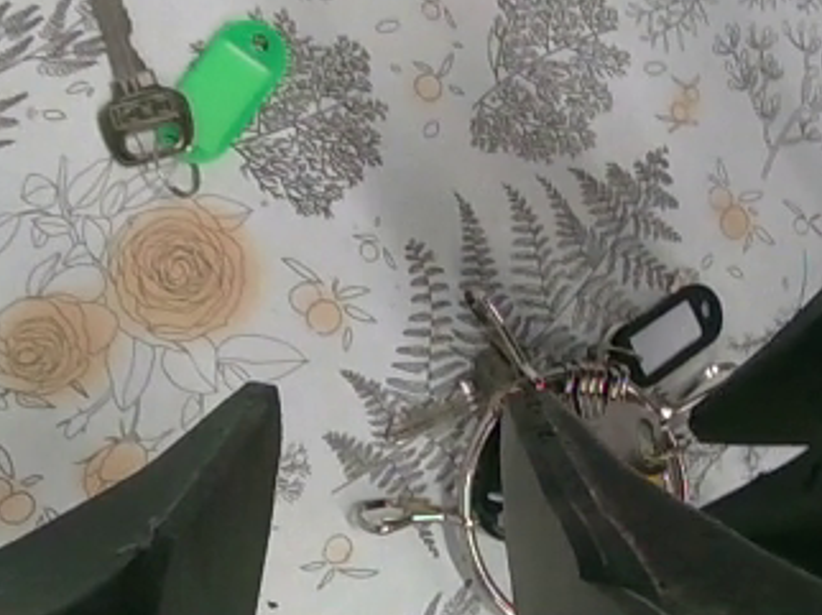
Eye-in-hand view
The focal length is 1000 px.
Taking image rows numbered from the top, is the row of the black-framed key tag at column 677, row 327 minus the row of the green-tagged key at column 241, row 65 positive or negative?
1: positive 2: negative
1: positive
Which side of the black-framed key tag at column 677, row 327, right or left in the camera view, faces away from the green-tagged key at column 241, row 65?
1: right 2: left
1: right
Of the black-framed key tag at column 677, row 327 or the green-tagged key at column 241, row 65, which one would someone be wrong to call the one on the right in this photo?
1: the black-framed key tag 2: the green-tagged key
2: the green-tagged key
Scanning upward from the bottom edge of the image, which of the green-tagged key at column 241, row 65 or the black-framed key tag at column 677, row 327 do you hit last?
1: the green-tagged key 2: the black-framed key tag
1: the green-tagged key
